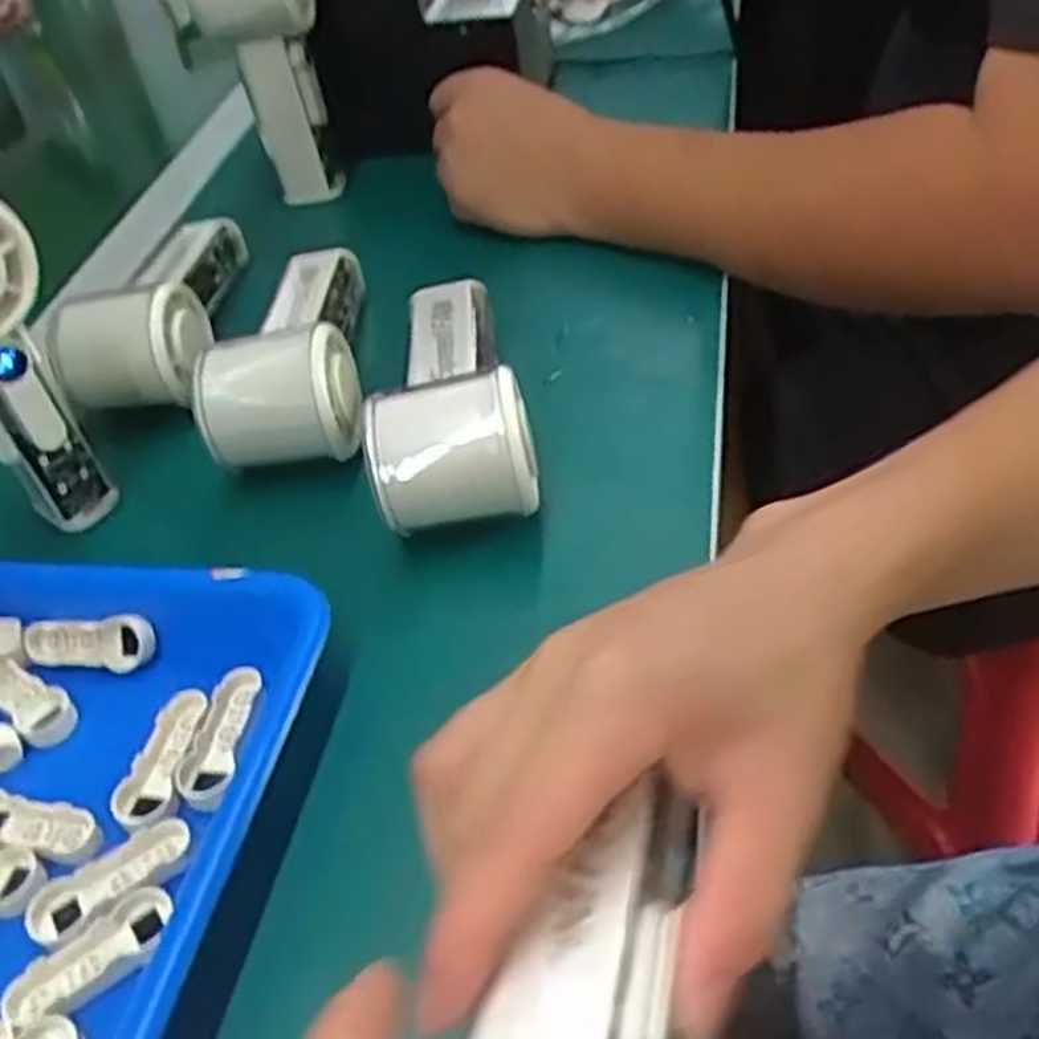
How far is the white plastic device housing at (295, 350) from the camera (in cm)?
48.0
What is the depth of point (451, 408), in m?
0.42
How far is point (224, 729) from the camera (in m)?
0.34
